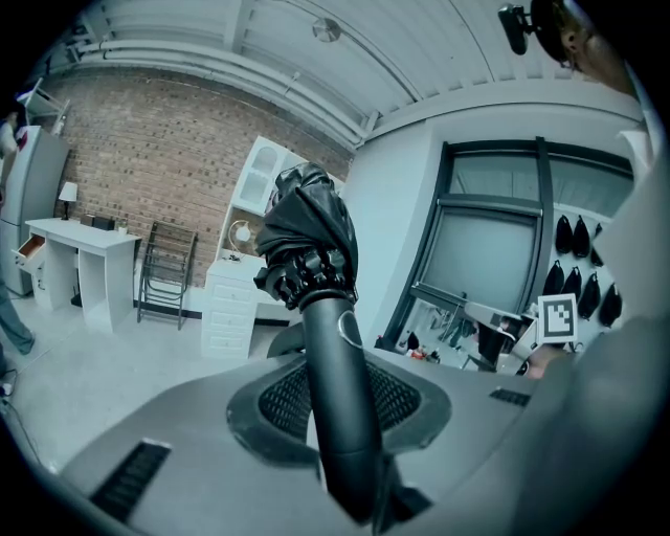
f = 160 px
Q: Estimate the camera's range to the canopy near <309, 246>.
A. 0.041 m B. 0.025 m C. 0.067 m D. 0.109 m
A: D
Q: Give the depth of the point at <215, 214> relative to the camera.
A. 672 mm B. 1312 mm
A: B
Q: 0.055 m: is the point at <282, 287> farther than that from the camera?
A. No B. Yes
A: B
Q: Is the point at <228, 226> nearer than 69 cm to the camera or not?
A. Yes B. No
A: B
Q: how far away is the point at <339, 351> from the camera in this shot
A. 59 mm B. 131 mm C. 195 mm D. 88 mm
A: D
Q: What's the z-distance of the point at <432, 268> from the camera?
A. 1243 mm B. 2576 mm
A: A
